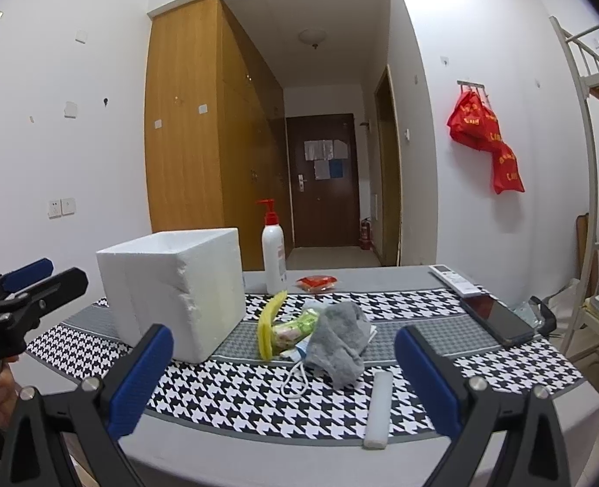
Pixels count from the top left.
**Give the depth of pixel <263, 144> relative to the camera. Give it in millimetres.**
2614mm

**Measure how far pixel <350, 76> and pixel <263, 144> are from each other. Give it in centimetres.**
190.0cm

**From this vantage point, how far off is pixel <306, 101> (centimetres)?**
372.6cm

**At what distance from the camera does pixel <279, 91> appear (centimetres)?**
338.8cm

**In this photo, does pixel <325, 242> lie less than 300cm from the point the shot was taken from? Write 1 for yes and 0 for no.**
0

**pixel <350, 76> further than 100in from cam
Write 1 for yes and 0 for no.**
1

